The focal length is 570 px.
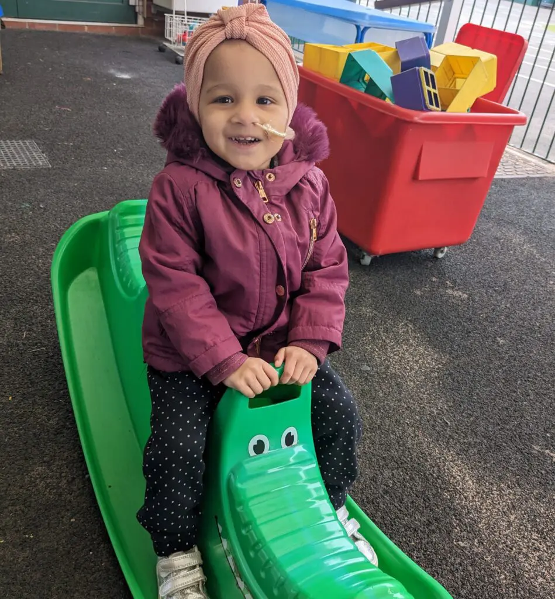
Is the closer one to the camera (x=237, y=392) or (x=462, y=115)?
(x=237, y=392)

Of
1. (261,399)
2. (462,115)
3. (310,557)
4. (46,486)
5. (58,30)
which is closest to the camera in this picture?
(310,557)

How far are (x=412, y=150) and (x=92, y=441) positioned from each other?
0.95 metres

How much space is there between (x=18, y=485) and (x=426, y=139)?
1.09 metres

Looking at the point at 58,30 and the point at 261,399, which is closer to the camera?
the point at 261,399

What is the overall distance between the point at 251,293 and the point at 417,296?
0.85 meters

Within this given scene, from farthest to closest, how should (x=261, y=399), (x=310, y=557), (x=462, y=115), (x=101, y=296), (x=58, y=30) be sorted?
(x=58, y=30) → (x=462, y=115) → (x=101, y=296) → (x=261, y=399) → (x=310, y=557)

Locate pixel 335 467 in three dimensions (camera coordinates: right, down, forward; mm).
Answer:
(76, 222, 746)

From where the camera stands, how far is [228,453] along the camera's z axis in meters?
0.64

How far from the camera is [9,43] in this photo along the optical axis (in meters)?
3.19

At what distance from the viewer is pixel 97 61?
10.2ft

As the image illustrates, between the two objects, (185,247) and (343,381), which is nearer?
(185,247)

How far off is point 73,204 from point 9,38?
234cm

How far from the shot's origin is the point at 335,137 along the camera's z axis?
1514 millimetres

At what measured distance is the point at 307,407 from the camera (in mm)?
668

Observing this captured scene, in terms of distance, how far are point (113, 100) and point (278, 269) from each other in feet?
6.96

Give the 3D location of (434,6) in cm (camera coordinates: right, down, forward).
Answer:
(153, -287, 554)

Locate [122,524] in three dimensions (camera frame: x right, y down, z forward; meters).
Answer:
(-0.20, 0.30, 0.75)

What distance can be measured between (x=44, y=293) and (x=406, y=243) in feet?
2.96

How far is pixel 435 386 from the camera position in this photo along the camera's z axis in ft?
3.72

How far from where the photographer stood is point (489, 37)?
5.90 feet

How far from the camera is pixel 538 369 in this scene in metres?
1.23

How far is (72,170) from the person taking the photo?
5.87 ft
